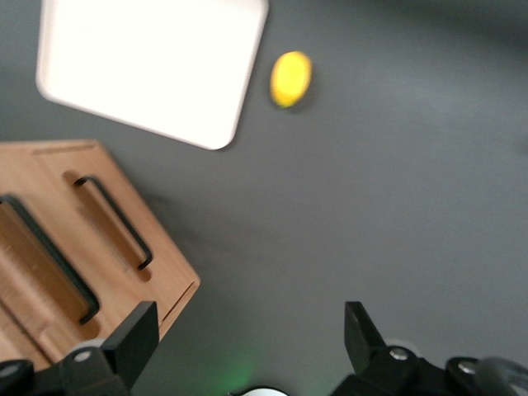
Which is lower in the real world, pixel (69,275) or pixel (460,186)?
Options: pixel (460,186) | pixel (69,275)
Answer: pixel (460,186)
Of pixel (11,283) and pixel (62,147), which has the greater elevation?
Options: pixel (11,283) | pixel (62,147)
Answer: pixel (11,283)
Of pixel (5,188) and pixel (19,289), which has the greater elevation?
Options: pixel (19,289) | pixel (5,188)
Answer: pixel (19,289)
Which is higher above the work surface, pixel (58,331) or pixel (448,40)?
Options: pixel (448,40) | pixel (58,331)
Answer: pixel (58,331)
